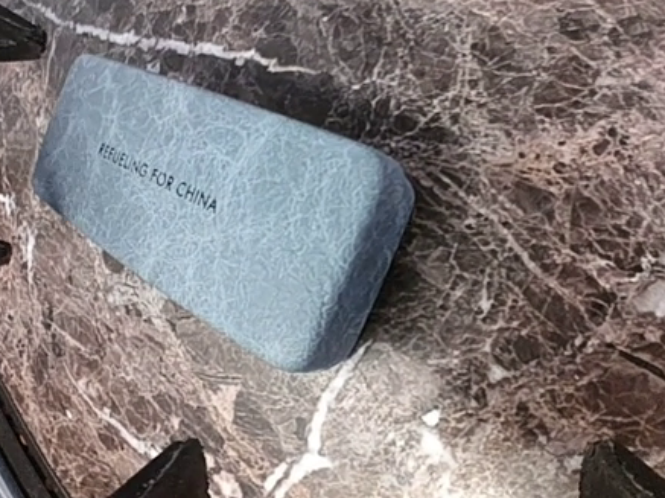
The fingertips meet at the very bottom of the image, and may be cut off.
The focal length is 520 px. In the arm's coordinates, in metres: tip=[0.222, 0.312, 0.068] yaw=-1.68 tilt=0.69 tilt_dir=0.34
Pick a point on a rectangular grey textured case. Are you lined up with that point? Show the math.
Rectangular grey textured case: pixel (265, 220)
Spot straight below the gripper: (461, 413)
Offset right in the picture ≈ -0.046 m
Offset up in the picture ≈ 0.056 m
Picture right, in the arm's axes = (cos(yaw), sin(yaw)) = (cos(-1.68), sin(-1.68)) = (-0.109, -0.994)
Picture up, in the arm's axes = (-sin(yaw), cos(yaw)) = (0.994, -0.109)
Move = offset right × picture right + offset up × picture up = -0.046 × (-0.109, -0.994) + 0.056 × (0.994, -0.109) = (0.061, 0.040) m
Target = tip + move = (0.222, 0.312) + (0.061, 0.040) = (0.283, 0.352) m
Length of the move = √(0.061² + 0.040²) = 0.073 m
Lined up (within 0.02 m)? 0.073 ≥ 0.02, so no
